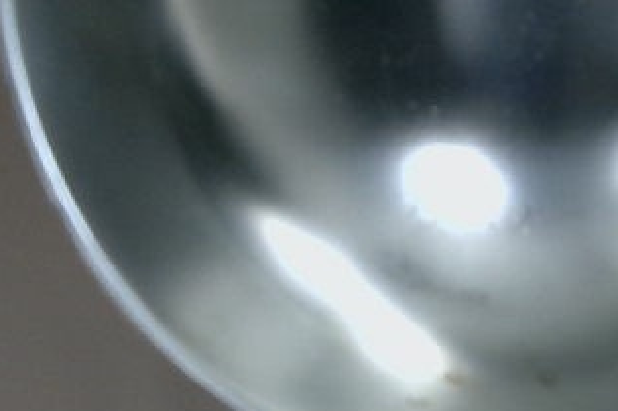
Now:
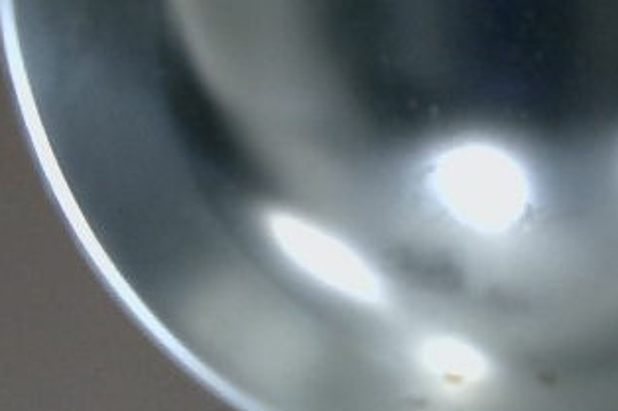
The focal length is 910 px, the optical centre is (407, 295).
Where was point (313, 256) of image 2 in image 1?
moved
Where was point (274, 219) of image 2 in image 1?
moved
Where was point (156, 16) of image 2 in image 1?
moved
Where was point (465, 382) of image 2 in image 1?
moved
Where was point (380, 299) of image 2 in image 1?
moved
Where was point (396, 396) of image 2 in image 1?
moved
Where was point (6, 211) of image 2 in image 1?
hidden
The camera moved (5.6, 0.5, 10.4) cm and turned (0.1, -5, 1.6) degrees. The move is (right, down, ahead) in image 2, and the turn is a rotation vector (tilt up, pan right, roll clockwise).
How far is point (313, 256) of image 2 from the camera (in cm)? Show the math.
Same point in image 1: it moved, so can't triangulate
Estimated depth: about 11.8 cm
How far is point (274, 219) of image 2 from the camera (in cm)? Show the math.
Same point in image 1: it moved, so can't triangulate
Estimated depth: about 11.8 cm
